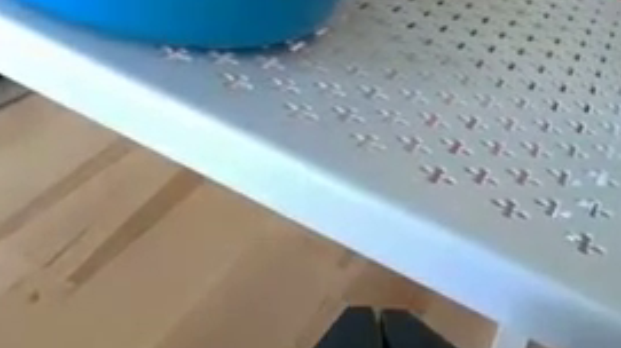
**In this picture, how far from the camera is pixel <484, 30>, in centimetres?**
24.6

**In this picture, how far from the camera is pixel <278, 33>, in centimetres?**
18.0

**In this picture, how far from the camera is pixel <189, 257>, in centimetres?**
35.2

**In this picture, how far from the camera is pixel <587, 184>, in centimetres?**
17.2

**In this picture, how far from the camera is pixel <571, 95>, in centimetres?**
21.7

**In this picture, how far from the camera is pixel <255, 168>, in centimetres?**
15.2

